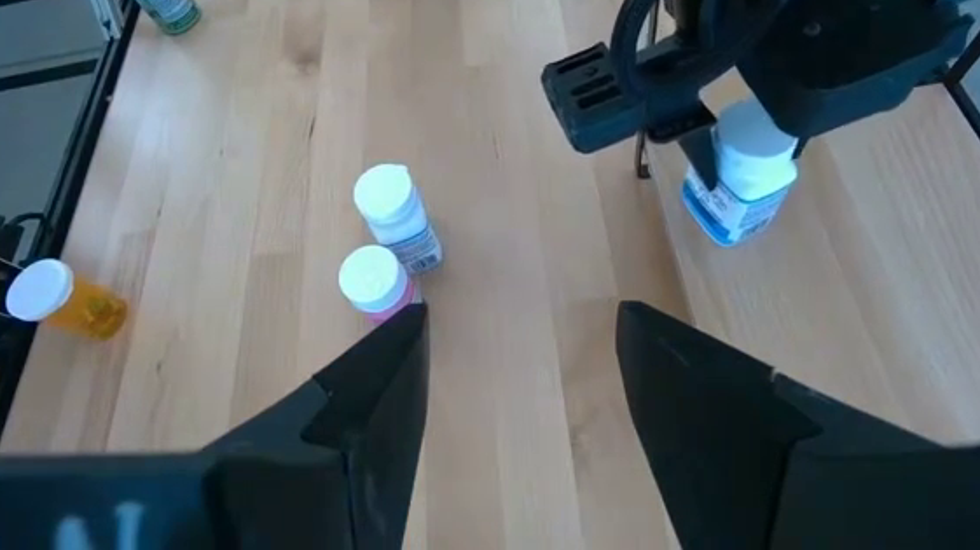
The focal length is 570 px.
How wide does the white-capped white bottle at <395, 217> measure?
0.036 metres.
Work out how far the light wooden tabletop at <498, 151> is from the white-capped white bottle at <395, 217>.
0.137 metres.
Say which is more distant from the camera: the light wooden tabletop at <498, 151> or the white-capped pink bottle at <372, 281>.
The light wooden tabletop.
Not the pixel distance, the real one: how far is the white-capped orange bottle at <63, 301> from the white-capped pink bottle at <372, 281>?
0.238 metres.
